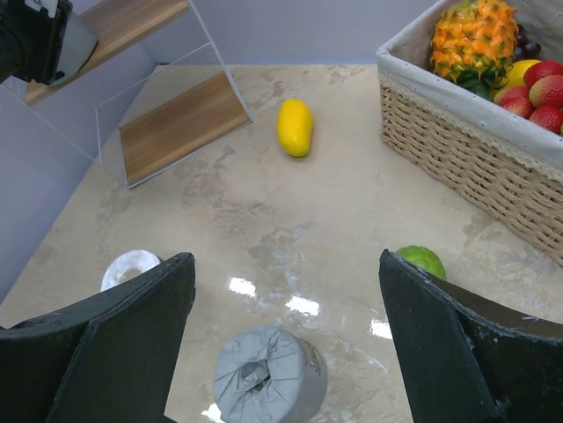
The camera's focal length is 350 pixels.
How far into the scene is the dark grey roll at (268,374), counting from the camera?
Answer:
37.7 cm
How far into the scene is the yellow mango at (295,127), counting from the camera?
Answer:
60.3 cm
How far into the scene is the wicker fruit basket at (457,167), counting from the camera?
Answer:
47.1 cm
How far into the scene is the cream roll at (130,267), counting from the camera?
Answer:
49.3 cm
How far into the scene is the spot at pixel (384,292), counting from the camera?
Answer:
13.9 cm
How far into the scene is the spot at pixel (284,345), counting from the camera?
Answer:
37.0 cm
